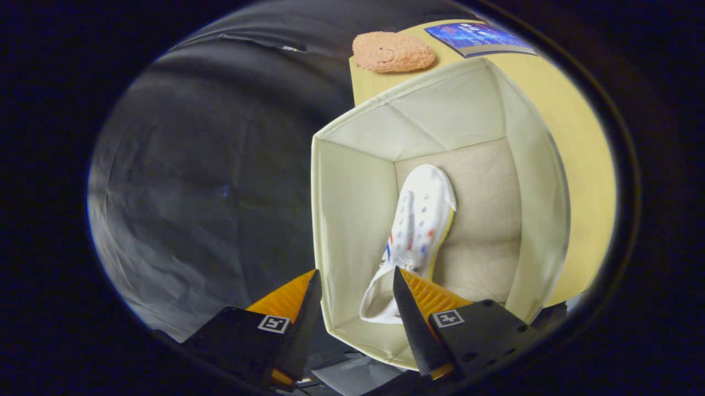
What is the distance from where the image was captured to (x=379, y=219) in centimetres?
26.2

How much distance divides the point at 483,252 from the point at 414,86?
0.258 meters

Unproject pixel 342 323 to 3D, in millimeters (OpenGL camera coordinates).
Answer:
(-21, -194, -204)

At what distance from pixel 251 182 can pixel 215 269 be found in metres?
0.240

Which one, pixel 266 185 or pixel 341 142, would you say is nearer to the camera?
pixel 341 142

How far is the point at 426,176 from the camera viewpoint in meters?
0.249

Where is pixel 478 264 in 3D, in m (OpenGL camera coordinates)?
(0.185, -0.103, -0.215)

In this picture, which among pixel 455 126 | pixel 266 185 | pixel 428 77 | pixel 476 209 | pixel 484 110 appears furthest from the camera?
pixel 266 185

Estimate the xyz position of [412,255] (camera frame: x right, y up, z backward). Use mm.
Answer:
(76, -78, -228)

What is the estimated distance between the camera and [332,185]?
20.4 cm

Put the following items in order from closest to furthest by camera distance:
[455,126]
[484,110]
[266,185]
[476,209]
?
[484,110]
[455,126]
[476,209]
[266,185]

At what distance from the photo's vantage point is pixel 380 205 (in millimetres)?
265

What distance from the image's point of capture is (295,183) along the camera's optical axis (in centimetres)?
42.4

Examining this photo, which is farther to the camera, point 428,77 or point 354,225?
point 354,225

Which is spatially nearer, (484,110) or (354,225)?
(484,110)

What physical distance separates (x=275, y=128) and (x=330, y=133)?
0.966 ft

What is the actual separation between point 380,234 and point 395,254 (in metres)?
0.041

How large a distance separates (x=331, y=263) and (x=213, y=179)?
0.320 m

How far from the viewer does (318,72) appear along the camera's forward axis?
17.50 inches

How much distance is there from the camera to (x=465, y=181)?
0.752 feet

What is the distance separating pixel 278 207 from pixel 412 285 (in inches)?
14.25

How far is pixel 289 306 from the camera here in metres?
0.088

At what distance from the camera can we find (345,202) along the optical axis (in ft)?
0.712
